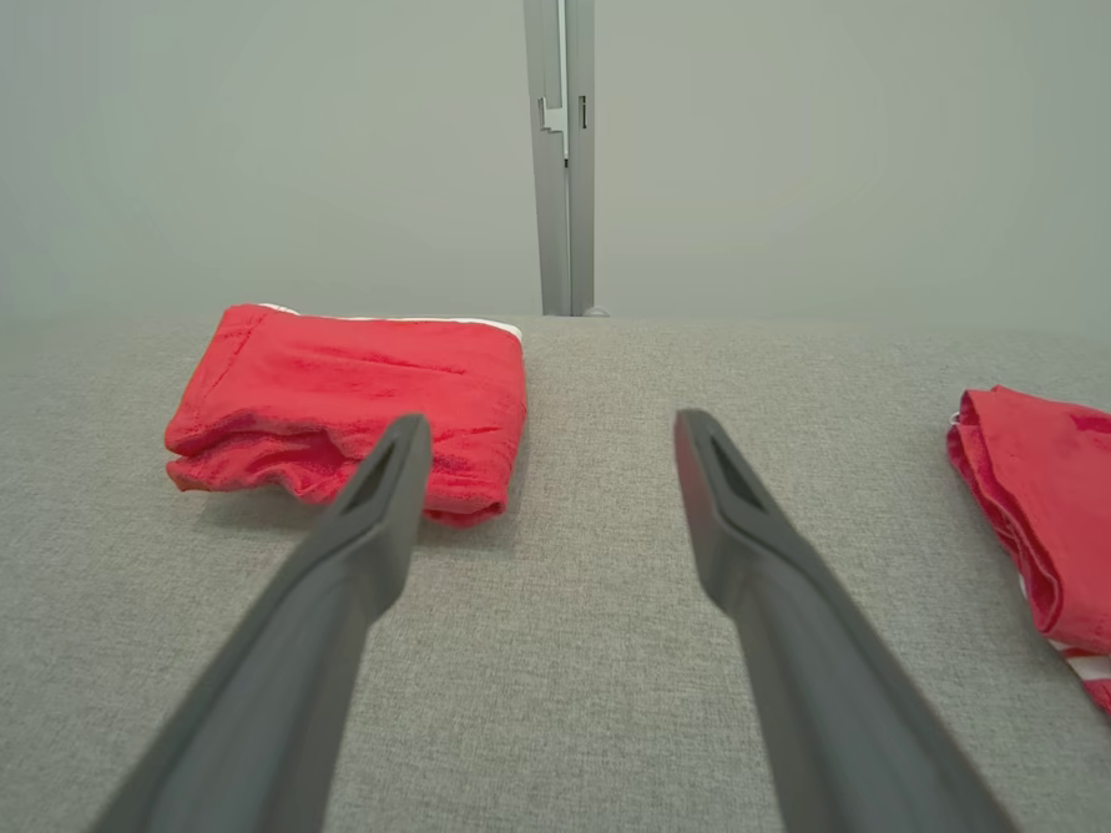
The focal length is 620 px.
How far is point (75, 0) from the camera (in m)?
0.741
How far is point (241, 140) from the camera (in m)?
0.791
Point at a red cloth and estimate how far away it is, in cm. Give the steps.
Location: (306, 379)
Opposite edges: (187, 386), (521, 430)
Size in pixels = √((521 - 187)² + (430 - 386)²) = 337 px
True size ≈ 16.2 cm
Distance = focal length × true size / size in pixels = 620 × 16.2 / 337 = 29.8 cm
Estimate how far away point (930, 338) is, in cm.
44.0
